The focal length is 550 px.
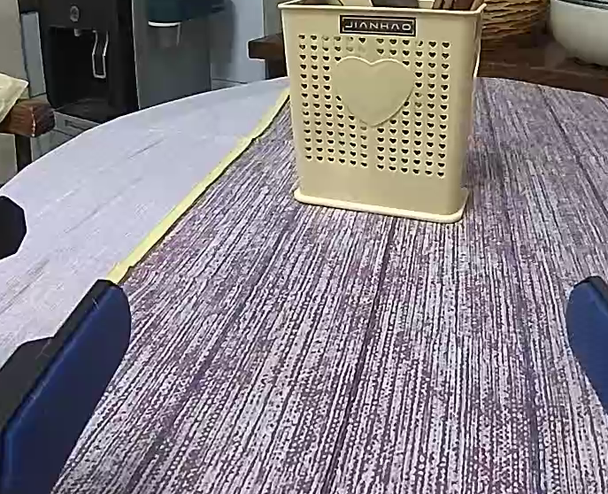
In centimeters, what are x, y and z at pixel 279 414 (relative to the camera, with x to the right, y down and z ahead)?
(-1.2, 7.9, 24.7)

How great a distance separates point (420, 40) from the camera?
12.95 inches

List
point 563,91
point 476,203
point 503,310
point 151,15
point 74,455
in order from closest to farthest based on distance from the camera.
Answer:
point 74,455 → point 503,310 → point 476,203 → point 563,91 → point 151,15

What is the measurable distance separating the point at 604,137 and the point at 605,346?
1.719ft

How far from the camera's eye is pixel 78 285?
1.102 ft

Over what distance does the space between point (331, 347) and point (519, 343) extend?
0.328 ft

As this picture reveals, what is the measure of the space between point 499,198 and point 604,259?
0.112 m

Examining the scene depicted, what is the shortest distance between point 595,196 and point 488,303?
0.589ft

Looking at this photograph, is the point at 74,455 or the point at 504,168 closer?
the point at 74,455

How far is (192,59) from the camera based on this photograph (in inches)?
46.61

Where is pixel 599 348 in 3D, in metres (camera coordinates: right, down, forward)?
(0.055, 0.022, 0.092)

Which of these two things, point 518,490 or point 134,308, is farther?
point 134,308

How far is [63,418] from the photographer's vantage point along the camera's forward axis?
86mm

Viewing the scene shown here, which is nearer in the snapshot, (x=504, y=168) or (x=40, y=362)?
(x=40, y=362)

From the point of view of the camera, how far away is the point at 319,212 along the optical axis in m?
0.416

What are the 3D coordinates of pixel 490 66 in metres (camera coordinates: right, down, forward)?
(0.318, -0.298, 0.849)

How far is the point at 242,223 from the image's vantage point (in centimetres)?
40.7

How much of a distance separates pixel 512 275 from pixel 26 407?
0.306 meters

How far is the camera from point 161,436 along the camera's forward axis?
0.234 m

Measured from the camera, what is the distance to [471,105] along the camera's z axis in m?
0.354

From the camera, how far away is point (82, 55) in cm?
109.8

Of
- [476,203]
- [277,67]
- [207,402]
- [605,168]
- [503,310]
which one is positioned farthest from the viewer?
[277,67]

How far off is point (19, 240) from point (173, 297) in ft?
0.564
